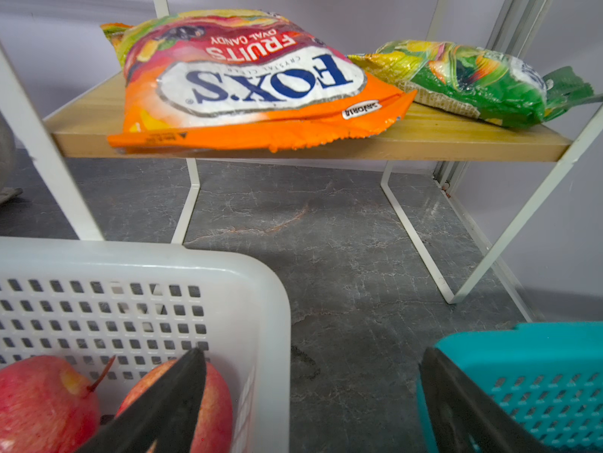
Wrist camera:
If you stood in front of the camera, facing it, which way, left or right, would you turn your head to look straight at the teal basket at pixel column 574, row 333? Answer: left
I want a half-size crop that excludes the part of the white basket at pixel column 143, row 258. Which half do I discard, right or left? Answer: left
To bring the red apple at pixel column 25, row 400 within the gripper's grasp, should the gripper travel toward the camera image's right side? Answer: no
